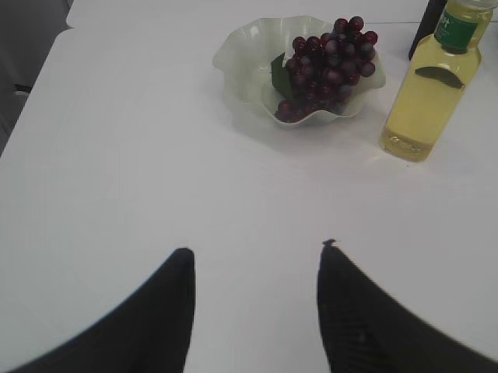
How far should the end effector advance along its axis to be level with the bottle at pixel [447, 57]? Answer in a sentence.
The axial distance from the jaws to the bottle at pixel [447, 57] is 272mm.

In the wrist view, how should the gripper be shifted to sit in line with the bottle at pixel [447, 57]? Answer in a sentence.
You point straight at the bottle at pixel [447, 57] after moving 178mm right and 45mm up.

